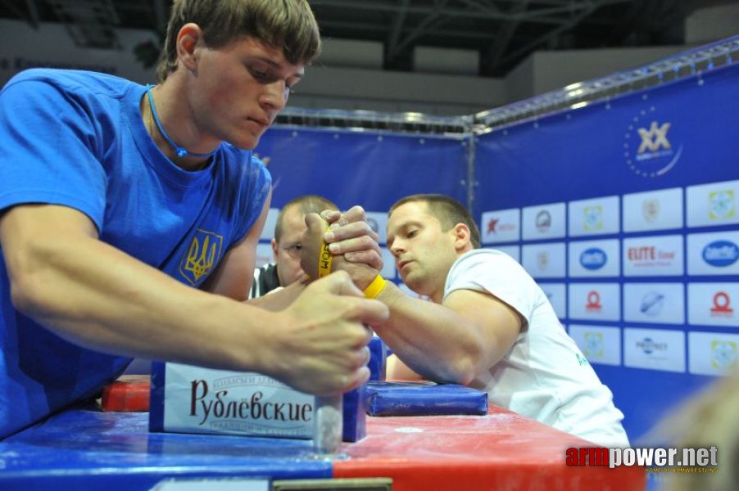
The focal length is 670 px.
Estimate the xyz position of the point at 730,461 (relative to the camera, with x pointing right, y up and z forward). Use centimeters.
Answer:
(17, -10, 32)

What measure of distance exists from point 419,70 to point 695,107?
21.9 feet

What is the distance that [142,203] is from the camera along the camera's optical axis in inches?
40.6

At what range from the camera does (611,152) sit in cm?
353

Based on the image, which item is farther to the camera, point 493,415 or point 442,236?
point 442,236

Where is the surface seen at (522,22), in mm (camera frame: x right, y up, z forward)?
(2079, 3038, 9117)

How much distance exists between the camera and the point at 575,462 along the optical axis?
27.8 inches

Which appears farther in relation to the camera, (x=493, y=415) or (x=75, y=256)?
(x=493, y=415)

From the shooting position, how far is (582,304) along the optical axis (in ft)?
12.2

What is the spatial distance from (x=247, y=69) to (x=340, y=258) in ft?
1.26

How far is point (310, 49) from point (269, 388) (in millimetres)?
566

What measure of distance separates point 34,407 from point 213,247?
0.41 m

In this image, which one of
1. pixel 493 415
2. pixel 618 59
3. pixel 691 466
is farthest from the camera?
pixel 618 59

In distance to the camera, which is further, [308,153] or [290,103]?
[290,103]

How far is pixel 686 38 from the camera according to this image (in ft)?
25.9

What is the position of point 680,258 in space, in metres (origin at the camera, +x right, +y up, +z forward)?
(1.46, -0.06, 3.15)

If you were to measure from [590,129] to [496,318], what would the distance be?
233 centimetres

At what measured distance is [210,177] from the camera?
1185 mm

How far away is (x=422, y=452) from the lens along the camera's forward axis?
736 millimetres

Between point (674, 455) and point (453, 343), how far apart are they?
100 centimetres

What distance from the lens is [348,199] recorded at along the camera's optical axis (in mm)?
4316

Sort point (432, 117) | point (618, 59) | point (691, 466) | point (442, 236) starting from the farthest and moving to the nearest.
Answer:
point (618, 59), point (432, 117), point (442, 236), point (691, 466)

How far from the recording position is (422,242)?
7.80 ft
